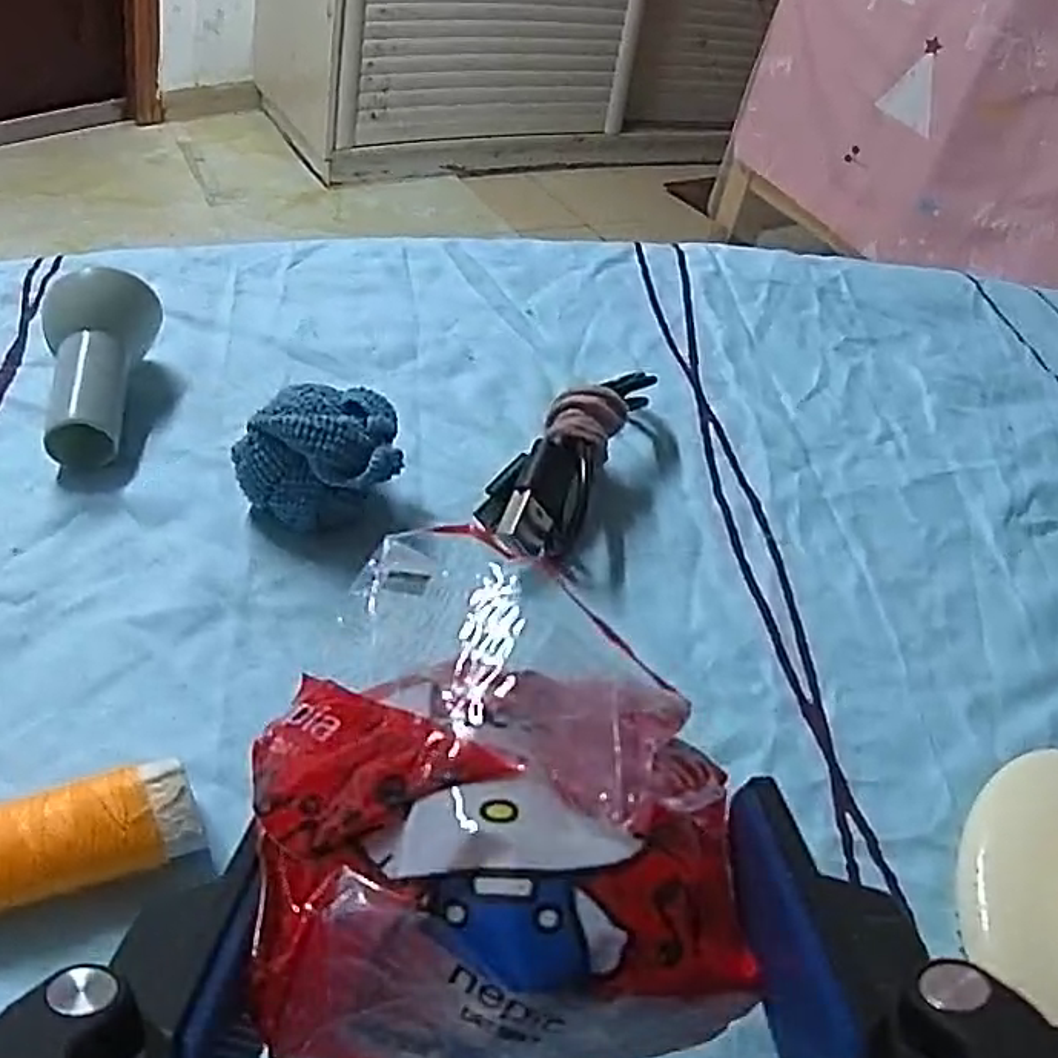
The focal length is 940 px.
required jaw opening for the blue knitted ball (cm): 3.6
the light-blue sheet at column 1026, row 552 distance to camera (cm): 24.9
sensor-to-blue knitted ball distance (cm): 19.5
